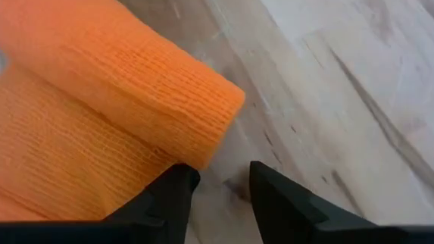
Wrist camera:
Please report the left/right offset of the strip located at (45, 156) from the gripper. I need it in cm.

left by 7.5

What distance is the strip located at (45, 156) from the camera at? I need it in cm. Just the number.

10.2

